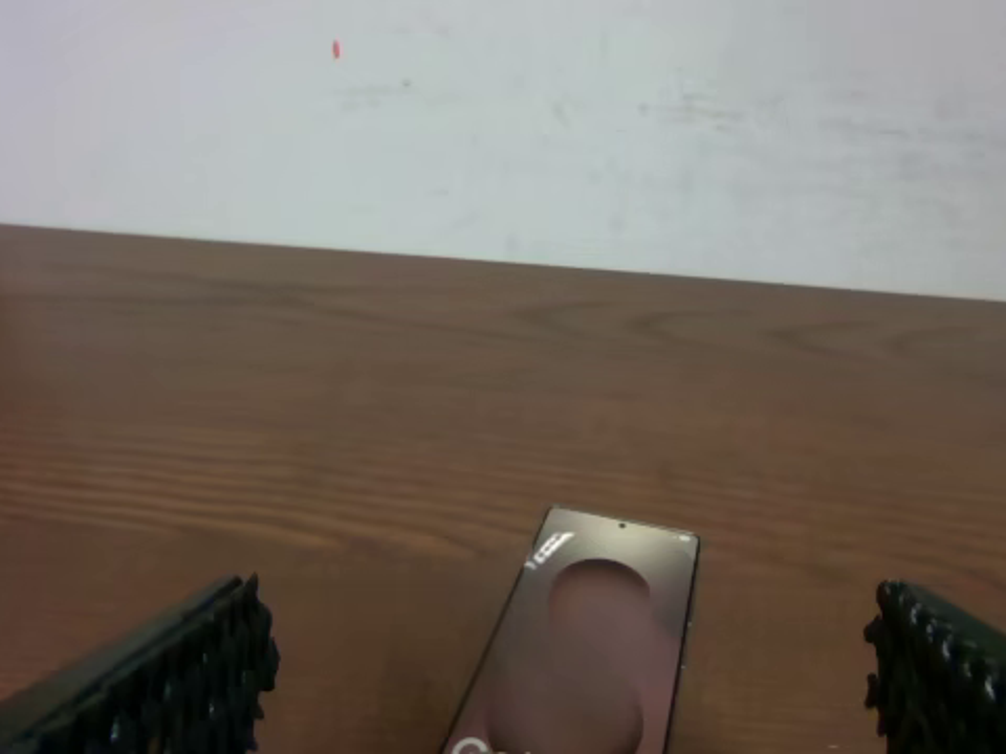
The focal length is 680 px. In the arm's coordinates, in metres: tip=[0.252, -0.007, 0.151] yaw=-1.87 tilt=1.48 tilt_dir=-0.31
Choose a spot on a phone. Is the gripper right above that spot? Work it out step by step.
Phone: pixel (571, 694)
Going straight down, the gripper lands: below the picture
Error right in the picture ~ 0.007 m
Error up in the picture ~ 0.094 m
Picture right, in the arm's axes = (cos(yaw), sin(yaw)) = (cos(-1.87), sin(-1.87)) = (-0.295, -0.956)
Picture up, in the arm's axes = (-sin(yaw), cos(yaw)) = (0.956, -0.295)
Move = error right * picture right + error up * picture up = 0.007 * (-0.295, -0.956) + 0.094 * (0.956, -0.295) = (0.088, -0.034) m
New position = tip + move = (0.252, -0.007) + (0.088, -0.034) = (0.340, -0.041) m
Distance to move = sqrt(0.088**2 + (-0.034)**2) = 0.094 m
Lined up (within 0.02 m)? 0.094 >= 0.02, so no
